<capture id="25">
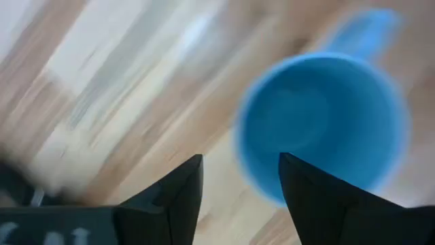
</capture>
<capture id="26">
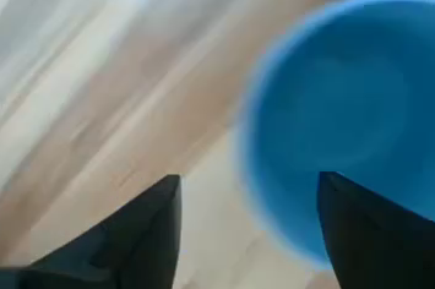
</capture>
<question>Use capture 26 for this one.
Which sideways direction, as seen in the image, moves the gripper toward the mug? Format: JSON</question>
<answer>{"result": "right"}</answer>
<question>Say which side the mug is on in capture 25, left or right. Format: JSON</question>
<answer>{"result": "right"}</answer>
